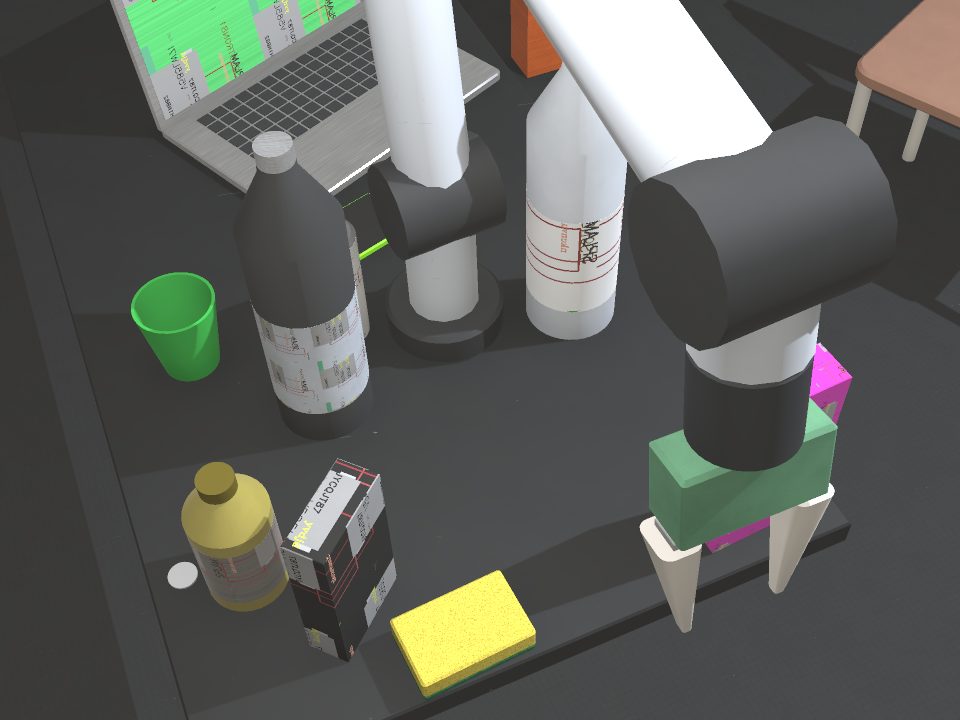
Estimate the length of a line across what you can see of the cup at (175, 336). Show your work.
True span ≈ 10.1 cm
Endpoints: (170, 273), (179, 379)
Span in the image = √((179 - 170)² + (379 - 273)²) = 106 px
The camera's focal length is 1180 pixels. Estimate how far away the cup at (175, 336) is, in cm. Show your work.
Depth = focal length · true span / span in the image = 1180 · 10.1 / 106 = 112.4 cm
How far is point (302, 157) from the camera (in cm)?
131.1
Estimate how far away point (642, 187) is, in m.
0.564
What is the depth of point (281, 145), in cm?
86.3
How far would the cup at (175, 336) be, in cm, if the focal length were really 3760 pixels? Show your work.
Depth = focal length · true span / span in the image = 3760 · 10.1 / 106 = 358.3 cm
